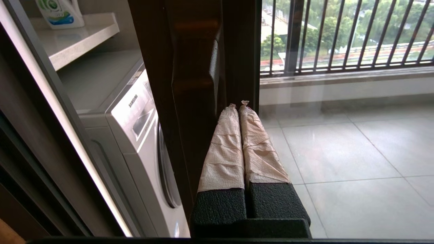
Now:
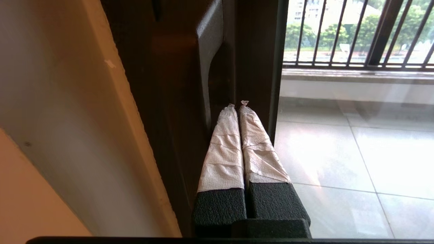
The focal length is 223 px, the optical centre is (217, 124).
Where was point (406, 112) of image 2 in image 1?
[341, 108]
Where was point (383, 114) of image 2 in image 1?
[323, 112]
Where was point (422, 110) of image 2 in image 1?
[353, 105]
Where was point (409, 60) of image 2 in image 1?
[336, 63]
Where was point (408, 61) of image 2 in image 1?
[335, 64]
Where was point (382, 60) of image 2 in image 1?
[315, 64]
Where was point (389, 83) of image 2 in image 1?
[323, 84]
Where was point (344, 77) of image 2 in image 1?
[285, 82]
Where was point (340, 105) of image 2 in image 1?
[286, 107]
